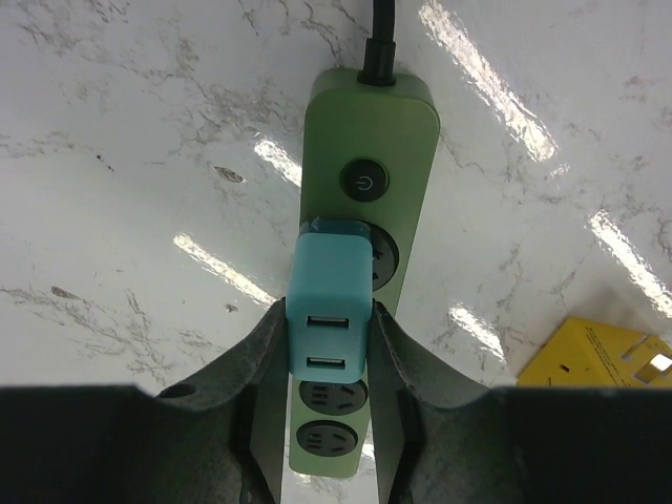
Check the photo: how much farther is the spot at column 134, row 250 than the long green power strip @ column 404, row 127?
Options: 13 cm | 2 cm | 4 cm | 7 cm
7 cm
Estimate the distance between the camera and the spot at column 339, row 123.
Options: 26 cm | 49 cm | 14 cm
14 cm
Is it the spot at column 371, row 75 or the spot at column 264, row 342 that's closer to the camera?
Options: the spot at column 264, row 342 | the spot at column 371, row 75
the spot at column 264, row 342
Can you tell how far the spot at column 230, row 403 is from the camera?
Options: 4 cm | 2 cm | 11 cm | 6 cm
6 cm
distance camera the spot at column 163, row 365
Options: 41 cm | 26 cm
26 cm
